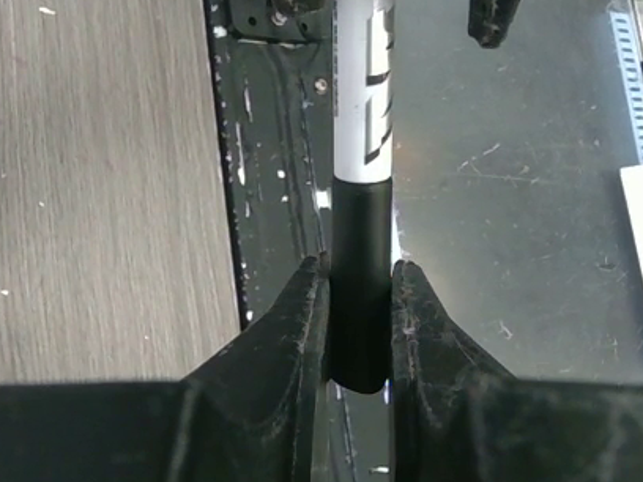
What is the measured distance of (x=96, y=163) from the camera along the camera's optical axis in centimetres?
39.5

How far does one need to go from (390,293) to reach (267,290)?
1.068ft

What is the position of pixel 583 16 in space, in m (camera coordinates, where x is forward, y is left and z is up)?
(0.676, -0.274, 0.234)

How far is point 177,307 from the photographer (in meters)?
0.410

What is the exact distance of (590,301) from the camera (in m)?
0.610

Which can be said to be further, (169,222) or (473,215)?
(473,215)

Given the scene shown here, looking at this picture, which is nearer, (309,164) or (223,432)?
(223,432)

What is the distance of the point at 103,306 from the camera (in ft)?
1.272

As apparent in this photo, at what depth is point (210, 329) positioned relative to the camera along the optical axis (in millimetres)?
420

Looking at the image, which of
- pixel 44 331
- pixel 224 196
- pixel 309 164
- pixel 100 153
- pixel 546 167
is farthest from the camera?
pixel 546 167

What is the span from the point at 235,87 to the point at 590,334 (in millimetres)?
384

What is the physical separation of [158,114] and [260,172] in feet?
0.247

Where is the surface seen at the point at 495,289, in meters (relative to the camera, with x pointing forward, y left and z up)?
(0.549, -0.142, -0.038)

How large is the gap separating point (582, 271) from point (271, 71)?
1.120ft

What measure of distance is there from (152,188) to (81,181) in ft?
0.133

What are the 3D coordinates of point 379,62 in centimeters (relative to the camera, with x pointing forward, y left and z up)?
(10.8, -0.9, 2.9)

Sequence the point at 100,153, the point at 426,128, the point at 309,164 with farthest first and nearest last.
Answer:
the point at 426,128, the point at 309,164, the point at 100,153

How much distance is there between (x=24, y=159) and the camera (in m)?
0.375

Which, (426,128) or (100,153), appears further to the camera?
(426,128)

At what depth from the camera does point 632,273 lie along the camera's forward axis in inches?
25.66

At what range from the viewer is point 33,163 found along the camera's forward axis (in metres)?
0.377

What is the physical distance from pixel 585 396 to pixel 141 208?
1.284 ft

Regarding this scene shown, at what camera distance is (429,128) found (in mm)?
535
